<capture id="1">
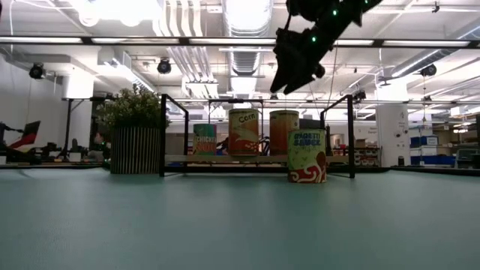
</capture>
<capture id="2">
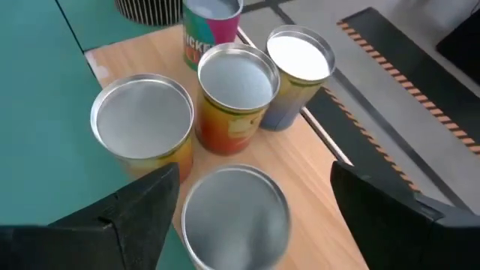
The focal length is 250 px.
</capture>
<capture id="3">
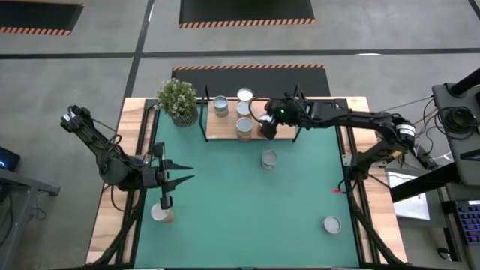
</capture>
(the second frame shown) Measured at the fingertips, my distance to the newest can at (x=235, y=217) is fifty millimetres.
